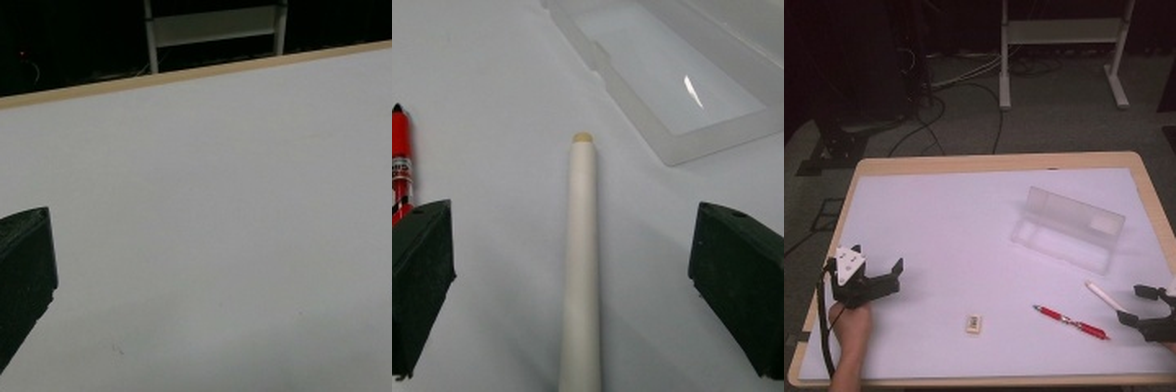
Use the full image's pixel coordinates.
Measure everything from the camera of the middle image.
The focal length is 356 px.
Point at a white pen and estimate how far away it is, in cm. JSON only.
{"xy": [582, 262], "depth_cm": 13.6}
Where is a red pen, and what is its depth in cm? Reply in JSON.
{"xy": [399, 167], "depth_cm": 18.0}
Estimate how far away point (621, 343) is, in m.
0.123
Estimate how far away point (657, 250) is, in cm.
14.3
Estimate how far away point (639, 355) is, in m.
0.120
